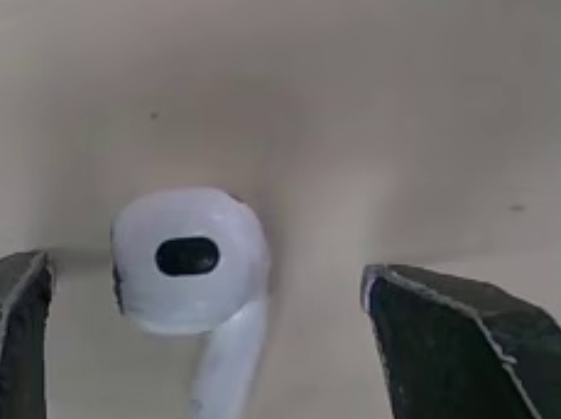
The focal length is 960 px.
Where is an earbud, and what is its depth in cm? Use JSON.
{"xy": [189, 251], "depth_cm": 10.3}
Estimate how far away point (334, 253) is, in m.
0.107
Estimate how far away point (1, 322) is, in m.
0.078
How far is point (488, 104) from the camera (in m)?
0.102
